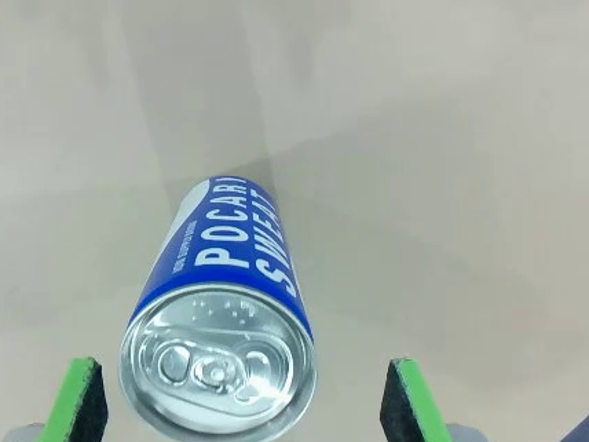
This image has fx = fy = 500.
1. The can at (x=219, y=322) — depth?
around 12.3 cm
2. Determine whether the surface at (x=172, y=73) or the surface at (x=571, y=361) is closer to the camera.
the surface at (x=172, y=73)
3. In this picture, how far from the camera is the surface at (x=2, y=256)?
around 24.4 cm
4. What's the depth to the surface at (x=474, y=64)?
around 24.2 cm
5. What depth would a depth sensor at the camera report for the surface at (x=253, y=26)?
around 22.6 cm
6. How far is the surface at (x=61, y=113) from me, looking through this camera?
around 22.7 cm
